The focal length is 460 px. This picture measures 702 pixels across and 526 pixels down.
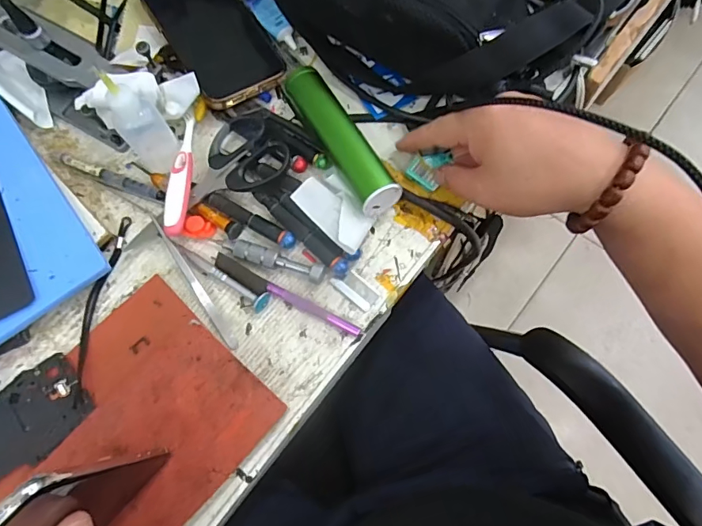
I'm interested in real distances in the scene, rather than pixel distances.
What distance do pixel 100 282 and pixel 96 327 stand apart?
0.038 metres

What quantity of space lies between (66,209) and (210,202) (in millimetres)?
115

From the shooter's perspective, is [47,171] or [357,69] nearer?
[47,171]

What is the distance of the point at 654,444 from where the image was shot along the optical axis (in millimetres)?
440

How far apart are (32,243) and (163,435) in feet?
0.627

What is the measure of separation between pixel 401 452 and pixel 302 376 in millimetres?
200

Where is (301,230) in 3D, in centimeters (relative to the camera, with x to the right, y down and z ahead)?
(-4.1, -2.6, 38.0)

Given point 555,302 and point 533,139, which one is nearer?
point 533,139

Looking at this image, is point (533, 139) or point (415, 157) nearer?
point (533, 139)

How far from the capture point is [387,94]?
42.8cm

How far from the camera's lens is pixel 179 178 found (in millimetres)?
385

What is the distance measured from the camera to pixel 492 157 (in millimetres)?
317

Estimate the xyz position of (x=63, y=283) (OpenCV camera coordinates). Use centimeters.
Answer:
(-22.2, 1.6, 35.5)

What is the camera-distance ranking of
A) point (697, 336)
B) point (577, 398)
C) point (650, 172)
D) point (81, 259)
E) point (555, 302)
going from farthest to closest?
point (555, 302)
point (577, 398)
point (81, 259)
point (697, 336)
point (650, 172)

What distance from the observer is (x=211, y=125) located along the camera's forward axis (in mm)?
429

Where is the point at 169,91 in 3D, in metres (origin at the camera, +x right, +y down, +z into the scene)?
(-0.151, -0.143, 0.388)

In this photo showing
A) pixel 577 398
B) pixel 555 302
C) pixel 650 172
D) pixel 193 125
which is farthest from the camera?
pixel 555 302

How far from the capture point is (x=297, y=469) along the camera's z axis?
1.887 ft

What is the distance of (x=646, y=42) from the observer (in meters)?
1.246

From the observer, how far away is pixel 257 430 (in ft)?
1.012

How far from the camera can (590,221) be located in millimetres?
301

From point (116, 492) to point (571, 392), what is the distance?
1.342 feet

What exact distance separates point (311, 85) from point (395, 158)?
0.095 m
